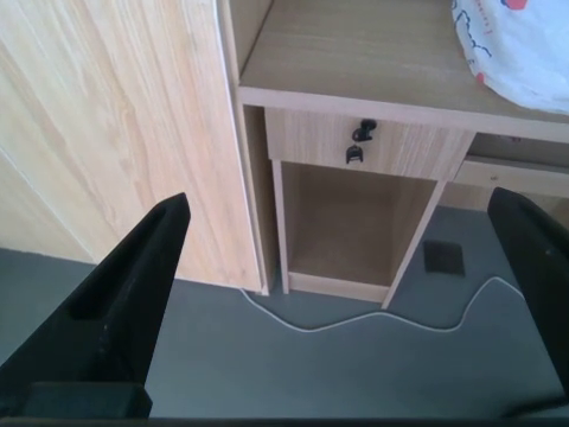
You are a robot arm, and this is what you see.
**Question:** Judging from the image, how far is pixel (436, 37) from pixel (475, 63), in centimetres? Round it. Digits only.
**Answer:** 10

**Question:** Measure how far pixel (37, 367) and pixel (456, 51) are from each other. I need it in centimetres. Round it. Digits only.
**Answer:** 64

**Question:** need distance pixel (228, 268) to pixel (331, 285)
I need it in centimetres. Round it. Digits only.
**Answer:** 28

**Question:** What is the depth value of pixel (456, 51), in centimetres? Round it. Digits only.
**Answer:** 57

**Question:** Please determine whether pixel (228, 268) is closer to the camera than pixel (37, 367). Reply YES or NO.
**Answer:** NO

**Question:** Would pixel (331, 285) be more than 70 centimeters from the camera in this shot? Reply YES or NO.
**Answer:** YES

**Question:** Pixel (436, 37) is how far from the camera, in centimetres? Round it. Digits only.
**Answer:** 59

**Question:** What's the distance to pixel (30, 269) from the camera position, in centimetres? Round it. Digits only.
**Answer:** 122

